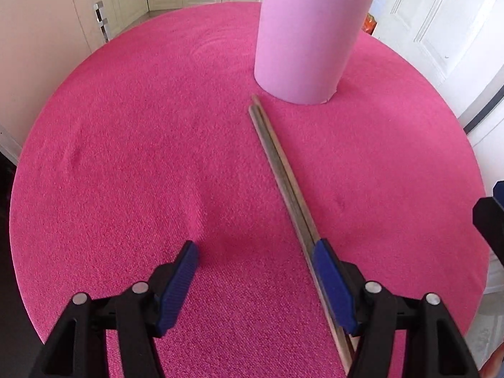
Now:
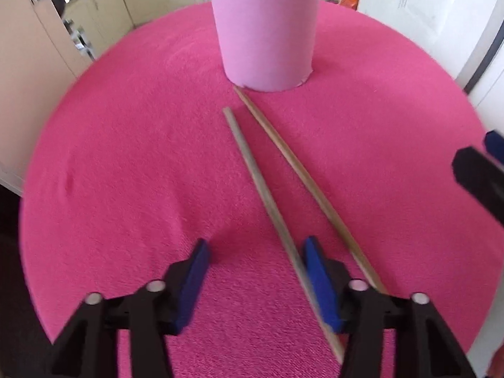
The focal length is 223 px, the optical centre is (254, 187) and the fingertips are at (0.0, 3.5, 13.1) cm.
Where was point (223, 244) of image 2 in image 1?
[242, 244]
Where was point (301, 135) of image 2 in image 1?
[323, 150]
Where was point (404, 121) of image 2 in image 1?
[412, 152]
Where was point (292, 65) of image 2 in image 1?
[323, 83]
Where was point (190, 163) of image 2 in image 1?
[215, 158]
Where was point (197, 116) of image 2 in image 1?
[225, 113]
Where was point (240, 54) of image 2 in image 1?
[276, 62]
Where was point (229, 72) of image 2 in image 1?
[259, 77]
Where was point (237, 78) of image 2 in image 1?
[267, 84]
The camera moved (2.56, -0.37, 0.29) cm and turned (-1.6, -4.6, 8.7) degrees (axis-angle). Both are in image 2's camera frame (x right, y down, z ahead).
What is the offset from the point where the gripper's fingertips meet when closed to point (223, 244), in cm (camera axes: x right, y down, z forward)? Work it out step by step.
Match in image 1: (242, 244)
Lens distortion: small
Corrected for the turn = (242, 244) rotated by (1.6, 4.6, -8.7) degrees = (268, 237)
Shift in x = 268 - 223 = 45 px
Pixels from centre = 268 - 254 = 14 px
Depth = (focal length * move right - pixels from centre * move ahead) / shift = (223 * 2.56 - 14 * 0.29) / 45 = (570.88 - 4.06) / 45 = 566.82 / 45 = 12.6 cm
Right of the camera ~ -1.8 cm
Down from the camera ~ 3.4 cm
Offset = (right, down, depth) - fingertips = (-1.8, 3.4, 12.6) - (0.0, 3.5, 13.1) = (-1.8, -0.1, -0.5) cm
Between the fingers? yes
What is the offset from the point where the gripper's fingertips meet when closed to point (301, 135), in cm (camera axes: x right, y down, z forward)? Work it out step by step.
Match in image 1: (323, 150)
Lens distortion: small
Corrected for the turn = (323, 150) rotated by (1.6, 4.6, -8.7) degrees = (336, 131)
Shift in x = 336 - 301 = 35 px
Pixels from centre = 336 - 254 = 82 px
Depth = (focal length * move right - pixels from centre * move ahead) / shift = (223 * 2.56 - 82 * 0.29) / 35 = (570.88 - 23.78) / 35 = 547.1 / 35 = 15.6 cm
Right of the camera = (x - centre x) * depth / focal length = (301 - 254) * 15.6 / 223 = 3.3 cm
Down from the camera = (y - centre y) * depth / focal length = (135 - 187) * 15.6 / 223 = -3.6 cm
Offset = (right, down, depth) - fingertips = (3.3, -3.6, 15.6) - (0.0, 3.5, 13.1) = (3.3, -7.1, 2.5) cm
Between the fingers? no
